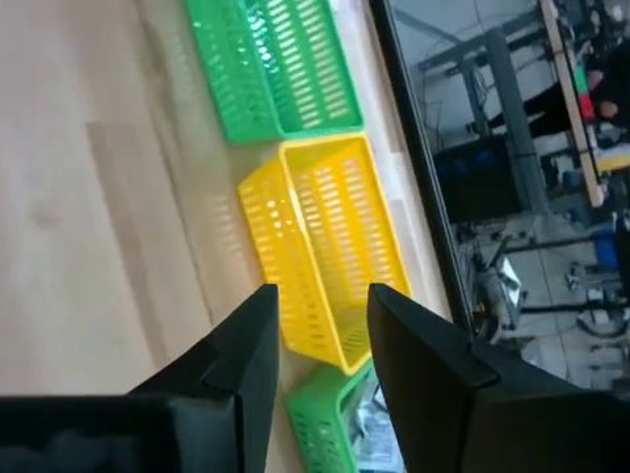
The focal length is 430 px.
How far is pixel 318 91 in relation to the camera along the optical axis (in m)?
0.353

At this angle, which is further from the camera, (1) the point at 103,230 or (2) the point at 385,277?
(2) the point at 385,277

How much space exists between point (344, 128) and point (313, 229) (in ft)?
0.288

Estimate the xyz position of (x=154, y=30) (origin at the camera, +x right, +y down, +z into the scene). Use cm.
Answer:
(-10.4, -13.2, 26.7)

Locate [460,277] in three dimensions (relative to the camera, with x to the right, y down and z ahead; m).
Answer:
(0.183, 0.052, 0.551)

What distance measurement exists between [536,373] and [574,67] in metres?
3.176

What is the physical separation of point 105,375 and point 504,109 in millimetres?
3036

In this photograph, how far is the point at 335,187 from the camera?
35.9cm

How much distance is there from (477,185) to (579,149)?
62.9 cm

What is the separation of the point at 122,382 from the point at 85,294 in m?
0.049

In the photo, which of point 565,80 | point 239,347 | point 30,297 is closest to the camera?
point 239,347

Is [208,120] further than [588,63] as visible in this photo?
No

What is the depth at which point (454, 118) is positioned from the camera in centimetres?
327.9

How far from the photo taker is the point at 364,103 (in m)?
0.476

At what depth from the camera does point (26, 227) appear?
0.624 feet

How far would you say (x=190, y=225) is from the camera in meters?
0.264

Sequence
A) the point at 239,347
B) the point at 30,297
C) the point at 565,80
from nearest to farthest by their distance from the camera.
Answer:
1. the point at 239,347
2. the point at 30,297
3. the point at 565,80

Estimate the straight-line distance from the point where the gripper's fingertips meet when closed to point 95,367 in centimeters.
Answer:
15.4

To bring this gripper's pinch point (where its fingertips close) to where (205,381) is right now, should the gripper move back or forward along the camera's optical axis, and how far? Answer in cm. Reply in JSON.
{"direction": "back", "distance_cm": 5.1}

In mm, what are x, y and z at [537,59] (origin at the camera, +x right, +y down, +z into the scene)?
(1491, -1186, 2906)

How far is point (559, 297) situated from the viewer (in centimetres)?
345.9

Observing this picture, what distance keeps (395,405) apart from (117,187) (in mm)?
198

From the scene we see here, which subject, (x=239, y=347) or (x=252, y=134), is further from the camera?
(x=252, y=134)

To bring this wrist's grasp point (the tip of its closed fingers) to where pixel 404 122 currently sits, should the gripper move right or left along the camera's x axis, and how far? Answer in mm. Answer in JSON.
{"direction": "right", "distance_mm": 107}

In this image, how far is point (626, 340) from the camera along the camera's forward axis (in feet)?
9.881

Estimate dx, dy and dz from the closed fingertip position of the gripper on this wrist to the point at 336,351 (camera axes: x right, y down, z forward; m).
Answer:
(0.008, 0.054, 0.157)

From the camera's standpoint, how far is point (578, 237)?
3.130m
